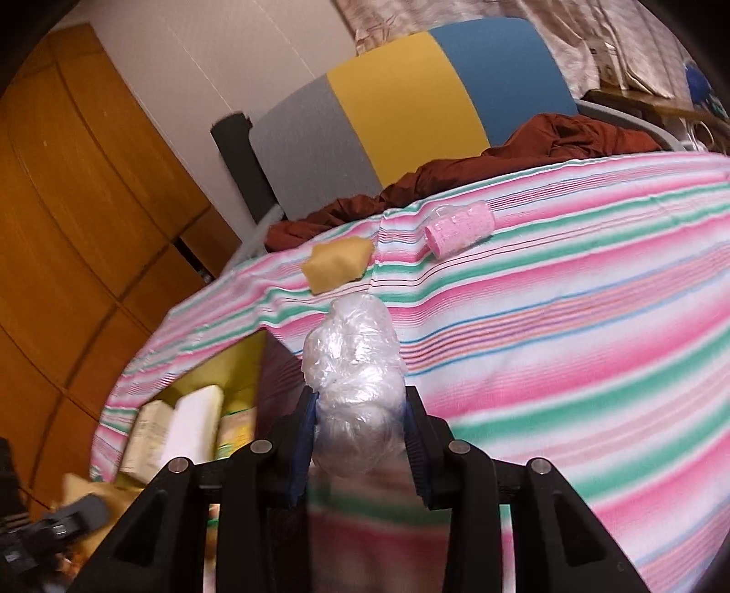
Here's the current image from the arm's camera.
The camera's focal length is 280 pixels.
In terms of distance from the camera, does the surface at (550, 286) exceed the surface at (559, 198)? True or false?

false

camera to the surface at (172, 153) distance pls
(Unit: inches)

40.0 inches, roughly.

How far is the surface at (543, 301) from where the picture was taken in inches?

6.6 inches, roughly.

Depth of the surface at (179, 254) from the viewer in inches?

The depth is 40.2 inches.

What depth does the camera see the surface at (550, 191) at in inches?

It's roughly 9.6 inches from the lens.

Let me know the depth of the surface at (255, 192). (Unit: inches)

That's 40.0 inches.

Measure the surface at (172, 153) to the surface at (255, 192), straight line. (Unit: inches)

Roughly 24.6 inches.

